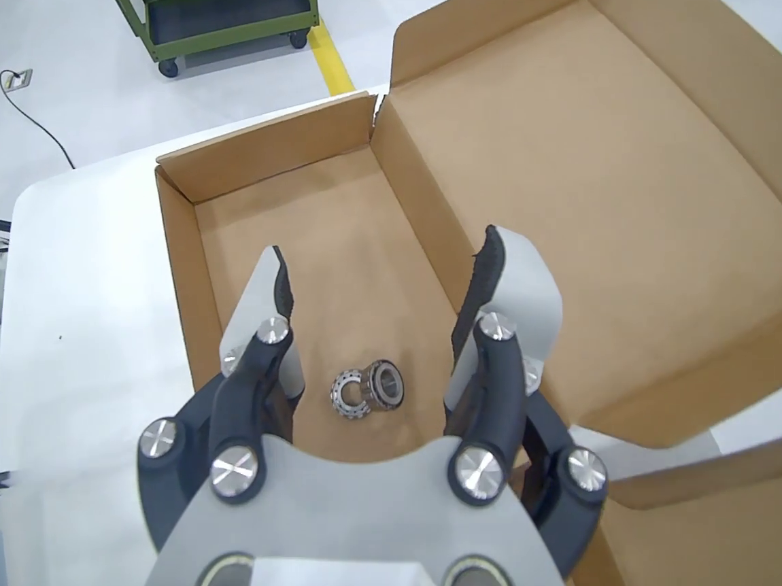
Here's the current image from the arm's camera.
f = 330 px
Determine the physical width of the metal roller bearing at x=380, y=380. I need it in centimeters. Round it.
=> 3 cm.
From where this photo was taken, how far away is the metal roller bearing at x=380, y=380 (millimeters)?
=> 245 mm.
